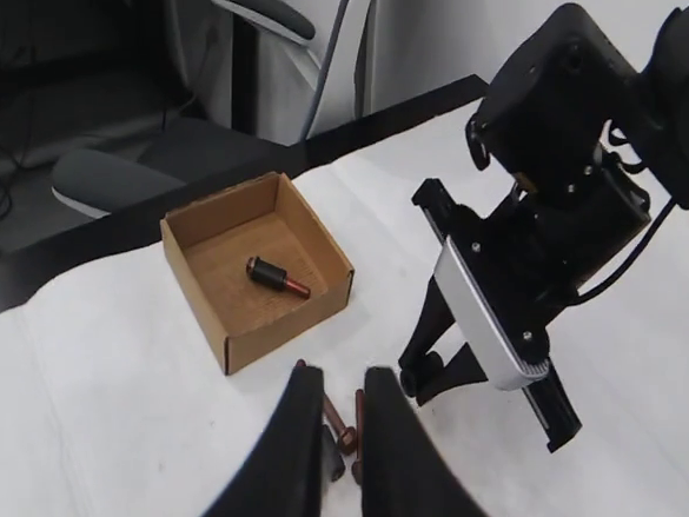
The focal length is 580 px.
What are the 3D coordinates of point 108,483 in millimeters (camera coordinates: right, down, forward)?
(-164, 156, 412)

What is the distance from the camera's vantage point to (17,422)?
43.9 cm

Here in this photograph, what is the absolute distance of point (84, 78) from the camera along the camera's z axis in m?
1.910

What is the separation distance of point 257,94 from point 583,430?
3.657 feet

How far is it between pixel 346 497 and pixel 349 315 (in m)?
0.169

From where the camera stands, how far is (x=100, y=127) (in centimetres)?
174.8

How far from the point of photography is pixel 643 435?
47.9 centimetres

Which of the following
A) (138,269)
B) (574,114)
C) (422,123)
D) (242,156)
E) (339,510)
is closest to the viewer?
(574,114)

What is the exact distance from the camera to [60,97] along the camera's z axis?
1.822 meters

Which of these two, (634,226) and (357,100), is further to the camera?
(357,100)

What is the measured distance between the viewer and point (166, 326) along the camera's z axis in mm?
516

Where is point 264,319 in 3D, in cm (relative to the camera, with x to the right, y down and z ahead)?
(-7.1, 5.4, 51.5)

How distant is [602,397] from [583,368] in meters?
0.030

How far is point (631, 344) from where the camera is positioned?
21.57 inches

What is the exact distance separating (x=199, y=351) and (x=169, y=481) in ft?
0.371

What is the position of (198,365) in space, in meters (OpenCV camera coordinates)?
(-0.122, 0.090, 0.490)

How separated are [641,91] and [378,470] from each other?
0.832 feet

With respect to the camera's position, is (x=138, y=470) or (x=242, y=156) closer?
(x=138, y=470)

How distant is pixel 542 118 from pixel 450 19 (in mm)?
546

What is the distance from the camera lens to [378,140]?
2.388ft

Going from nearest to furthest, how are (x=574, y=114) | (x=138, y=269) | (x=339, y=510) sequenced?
(x=574, y=114) → (x=339, y=510) → (x=138, y=269)

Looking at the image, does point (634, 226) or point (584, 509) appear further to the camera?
point (584, 509)

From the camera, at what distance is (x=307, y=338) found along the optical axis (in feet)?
1.704
